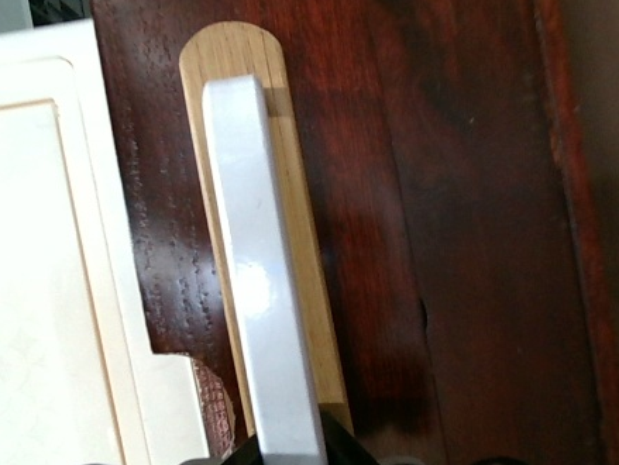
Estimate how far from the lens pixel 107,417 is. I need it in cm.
27.0 centimetres or so.
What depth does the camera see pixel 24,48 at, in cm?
About 26.1 centimetres.
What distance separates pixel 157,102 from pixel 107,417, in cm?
Estimated: 17.9 centimetres.
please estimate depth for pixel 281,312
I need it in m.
I'd estimate 0.126 metres.
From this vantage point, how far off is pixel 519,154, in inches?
Approximately 10.2 inches.
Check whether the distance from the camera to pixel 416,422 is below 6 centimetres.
no
